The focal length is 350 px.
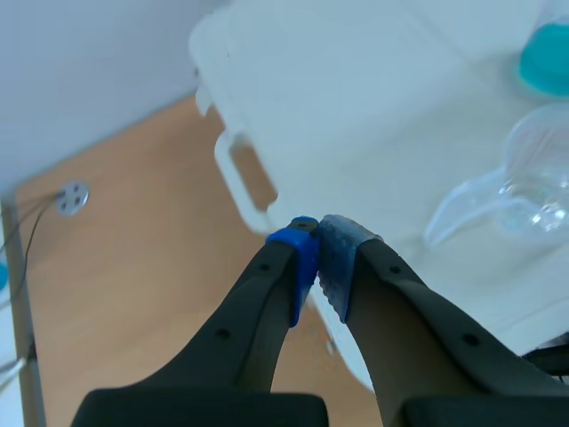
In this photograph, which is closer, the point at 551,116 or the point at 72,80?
the point at 551,116

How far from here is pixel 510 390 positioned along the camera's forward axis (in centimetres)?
5.6

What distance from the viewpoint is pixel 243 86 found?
1.429 feet

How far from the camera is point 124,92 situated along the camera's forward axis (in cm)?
68.8

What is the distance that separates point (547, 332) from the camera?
0.279 m

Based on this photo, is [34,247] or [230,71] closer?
[230,71]

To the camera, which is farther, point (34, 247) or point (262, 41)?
point (34, 247)

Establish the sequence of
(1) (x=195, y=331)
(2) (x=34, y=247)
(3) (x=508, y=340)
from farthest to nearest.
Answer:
1. (2) (x=34, y=247)
2. (1) (x=195, y=331)
3. (3) (x=508, y=340)

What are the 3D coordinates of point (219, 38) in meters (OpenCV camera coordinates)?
(-0.093, -0.250, 0.479)

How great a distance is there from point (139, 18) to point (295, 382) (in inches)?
25.38

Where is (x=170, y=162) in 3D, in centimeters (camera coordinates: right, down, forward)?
(-22.8, -11.3, 68.2)

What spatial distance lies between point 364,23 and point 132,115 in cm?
51.3

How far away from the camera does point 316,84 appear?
0.419m

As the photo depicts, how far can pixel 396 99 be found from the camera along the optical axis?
391 millimetres

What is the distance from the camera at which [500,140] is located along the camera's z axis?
0.348 meters

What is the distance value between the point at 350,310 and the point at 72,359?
619 millimetres

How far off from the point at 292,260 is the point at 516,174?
31.9 centimetres

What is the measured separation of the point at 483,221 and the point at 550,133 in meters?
0.118

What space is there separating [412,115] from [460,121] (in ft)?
0.161

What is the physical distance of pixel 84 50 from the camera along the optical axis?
59.5 cm

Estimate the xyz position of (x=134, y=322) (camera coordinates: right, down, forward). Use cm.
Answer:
(-25.0, 16.8, 57.1)

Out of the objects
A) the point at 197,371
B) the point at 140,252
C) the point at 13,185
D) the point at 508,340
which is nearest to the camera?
the point at 197,371

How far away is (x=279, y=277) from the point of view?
3.70 inches
